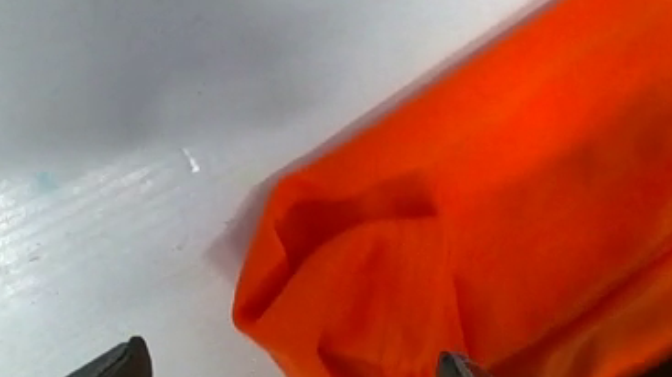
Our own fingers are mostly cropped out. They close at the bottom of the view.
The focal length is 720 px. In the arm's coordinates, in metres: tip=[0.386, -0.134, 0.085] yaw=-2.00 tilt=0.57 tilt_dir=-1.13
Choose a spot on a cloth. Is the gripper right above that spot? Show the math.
Cloth: pixel (552, 218)
Going straight down, the gripper lands at: (206, 234)
Error right in the image: about 0.124 m
Error up in the image: about -0.011 m, ignoring height (the point only appears above the landing spot because of the viewpoint)
Image right, in the arm's axes = (cos(yaw), sin(yaw)) = (cos(-2.00), sin(-2.00)) = (-0.416, -0.909)
Image up, in the arm's axes = (-sin(yaw), cos(yaw)) = (0.909, -0.416)
Move = error right * image right + error up * image up = 0.124 * (-0.416, -0.909) + (-0.011) * (0.909, -0.416) = (-0.062, -0.108) m
Goal = tip + move = (0.386, -0.134) + (-0.062, -0.108) = (0.324, -0.242) m
Length of the move = sqrt((-0.062)^2 + (-0.108)^2) = 0.125 m
Lined up (within 0.02 m)? 0.125 >= 0.02, so no
